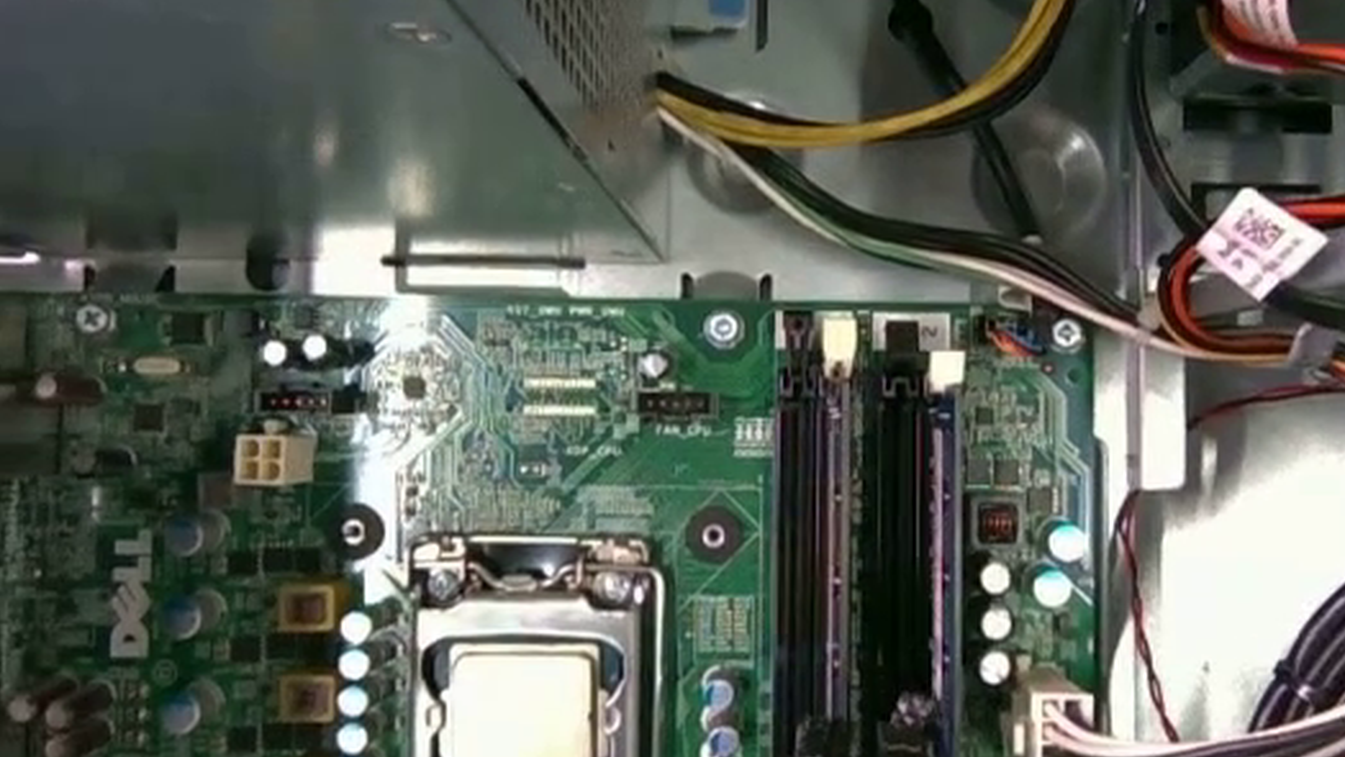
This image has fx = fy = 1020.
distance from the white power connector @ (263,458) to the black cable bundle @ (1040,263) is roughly 6.3 inches
